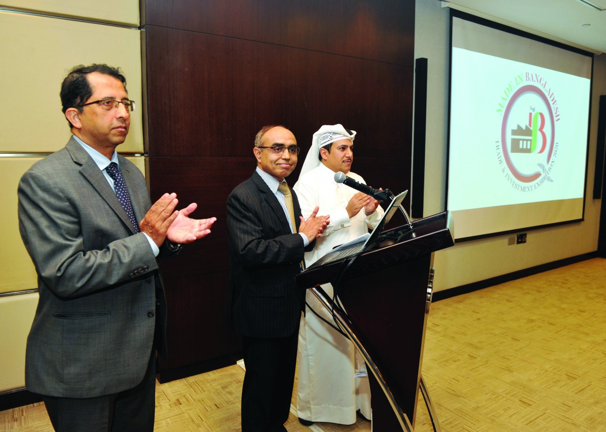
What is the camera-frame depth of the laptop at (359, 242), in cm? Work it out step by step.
Edge pixels: (314, 267), (408, 191)
Physical span parallel to the image plane ≈ 38.2 cm
Span in pixels = √((408 − 314)² + (267 − 191)²) = 121 px
Focal length ≈ 440 px
Depth = focal length × physical span / span in pixels = 440 × 38.2 / 121 = 138.9 cm
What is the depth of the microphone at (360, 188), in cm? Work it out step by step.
Edge pixels: (333, 177), (392, 199)
Physical span parallel to the image plane ≈ 22.7 cm
Span in pixels = √((392 − 333)² + (199 − 177)²) = 63 px
Depth = focal length × physical span / span in pixels = 440 × 22.7 / 63 = 158.5 cm
